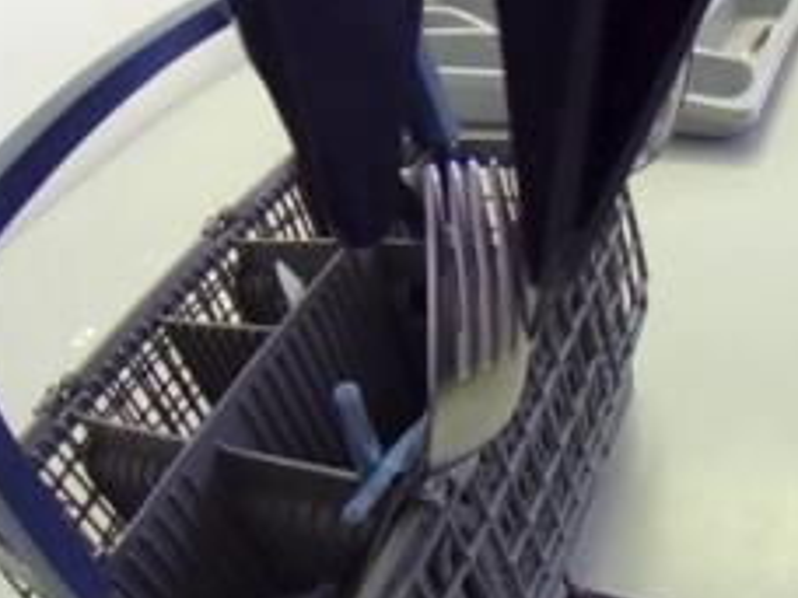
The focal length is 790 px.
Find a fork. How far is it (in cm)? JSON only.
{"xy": [474, 271], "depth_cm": 15.0}
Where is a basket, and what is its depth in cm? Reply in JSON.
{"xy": [173, 494], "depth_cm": 20.7}
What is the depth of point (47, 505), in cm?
16.3
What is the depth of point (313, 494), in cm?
21.3
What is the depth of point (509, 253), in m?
0.15
